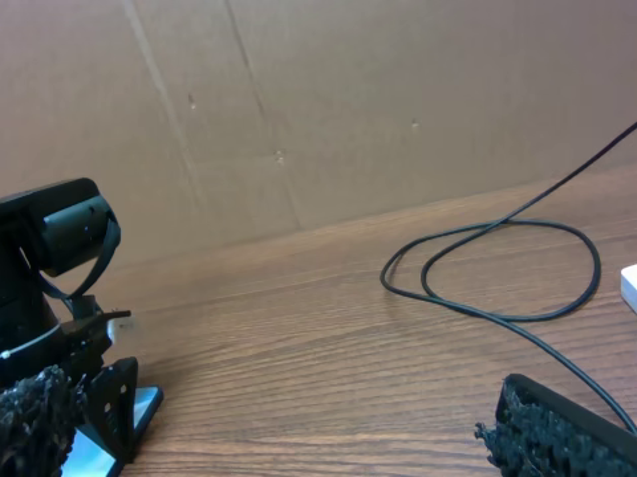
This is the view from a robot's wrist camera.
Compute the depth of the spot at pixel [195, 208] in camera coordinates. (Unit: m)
Looks like 0.68 metres.
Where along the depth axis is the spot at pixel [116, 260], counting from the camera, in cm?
The spot at pixel [116, 260] sits about 75 centimetres away.
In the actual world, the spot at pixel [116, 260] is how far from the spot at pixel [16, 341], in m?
About 0.49 metres.
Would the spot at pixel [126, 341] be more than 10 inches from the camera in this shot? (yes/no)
yes
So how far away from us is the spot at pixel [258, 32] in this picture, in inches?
About 22 inches from the camera.
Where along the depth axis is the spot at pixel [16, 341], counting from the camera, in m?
Around 0.29 metres.
